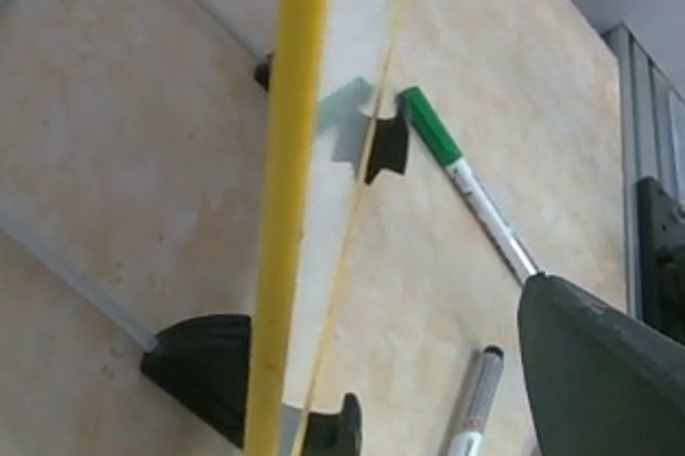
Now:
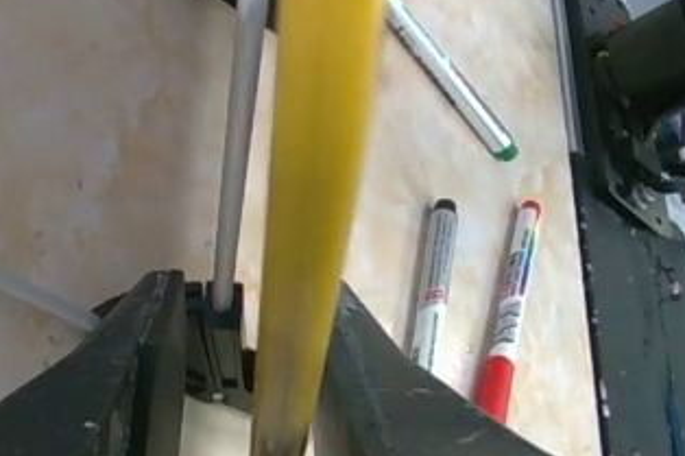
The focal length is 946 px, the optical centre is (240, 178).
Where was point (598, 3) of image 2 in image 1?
[671, 223]
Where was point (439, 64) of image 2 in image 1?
[502, 232]
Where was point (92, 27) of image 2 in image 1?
[193, 121]
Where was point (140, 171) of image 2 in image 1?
[214, 242]
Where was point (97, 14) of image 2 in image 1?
[198, 112]
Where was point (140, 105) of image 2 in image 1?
[223, 191]
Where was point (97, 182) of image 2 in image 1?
[175, 239]
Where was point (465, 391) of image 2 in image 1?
out of view
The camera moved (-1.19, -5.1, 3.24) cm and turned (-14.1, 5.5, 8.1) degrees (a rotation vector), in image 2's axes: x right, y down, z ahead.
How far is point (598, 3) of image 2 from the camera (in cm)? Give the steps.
Same point in image 1: (671, 223)
Lens distortion: small
Without the rotation = (671, 223) rotated by (14.1, -5.5, -8.1) degrees = (561, -64)
Parallax in y = -64 − 3 = -67 px
Pixels from centre = -64 − 178 = -242 px
Depth = (focal length × move down − pixels from centre × move ahead) / parallax = (946 × (-5.1) − (-242) × 3.24) / (-67) = (-4824.6 − (-784.08)) / (-67) = -4040.52 / (-67) = 60.3 cm
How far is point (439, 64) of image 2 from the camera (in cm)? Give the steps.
Same point in image 1: (502, 232)
Lens distortion: small
Without the rotation = (502, 232) rotated by (14.1, -5.5, -8.1) degrees = (399, -32)
Parallax in y = -32 − 64 = -96 px
Pixels from centre = -32 − 178 = -210 px
Depth = (focal length × move down − pixels from centre × move ahead) / parallax = (946 × (-5.1) − (-210) × 3.24) / (-96) = (-4824.6 − (-680.4)) / (-96) = -4144.2 / (-96) = 43.2 cm
